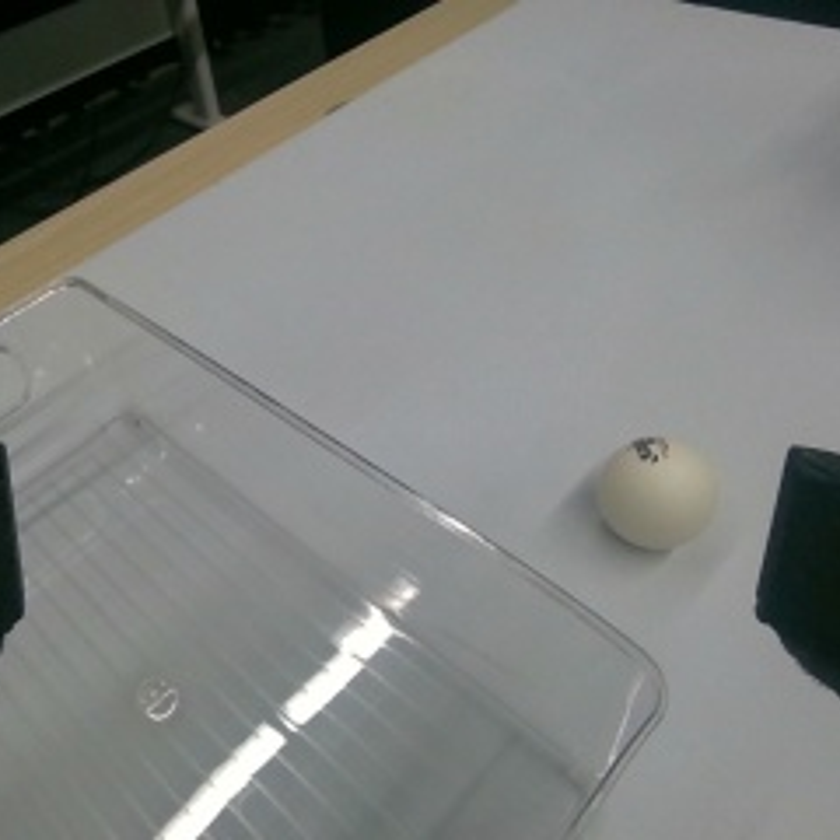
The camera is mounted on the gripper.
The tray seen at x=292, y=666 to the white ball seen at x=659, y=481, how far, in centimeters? 15 cm
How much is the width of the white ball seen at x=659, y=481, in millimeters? 39 mm
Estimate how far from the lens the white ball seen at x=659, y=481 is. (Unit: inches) 10 in
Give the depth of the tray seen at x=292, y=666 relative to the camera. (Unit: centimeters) 27 cm
